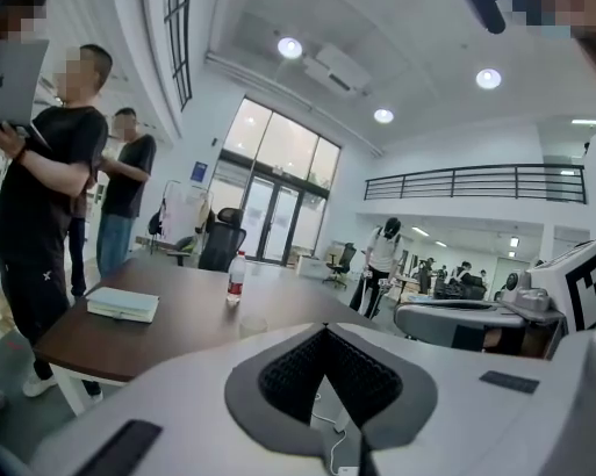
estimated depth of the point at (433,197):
11.8 ft.
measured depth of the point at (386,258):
6.8 ft.
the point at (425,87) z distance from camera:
9.3 ft.
